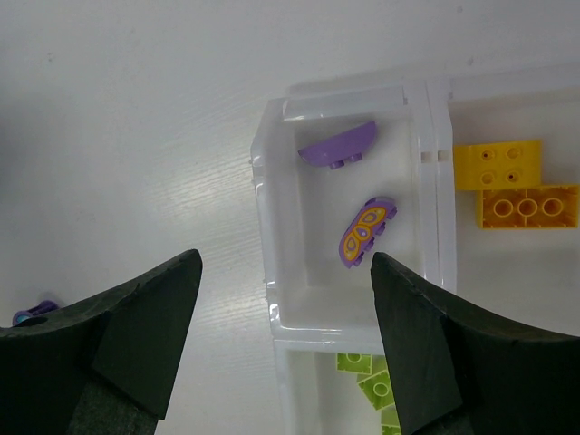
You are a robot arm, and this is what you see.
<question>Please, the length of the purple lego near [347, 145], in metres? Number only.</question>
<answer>0.054</answer>
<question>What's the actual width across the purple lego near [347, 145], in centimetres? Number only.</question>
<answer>1.9</answer>
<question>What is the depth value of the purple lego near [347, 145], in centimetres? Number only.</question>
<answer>27.1</answer>
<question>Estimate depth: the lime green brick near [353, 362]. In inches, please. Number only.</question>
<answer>12.1</answer>
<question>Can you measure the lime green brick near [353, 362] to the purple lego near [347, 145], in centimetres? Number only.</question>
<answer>18.5</answer>
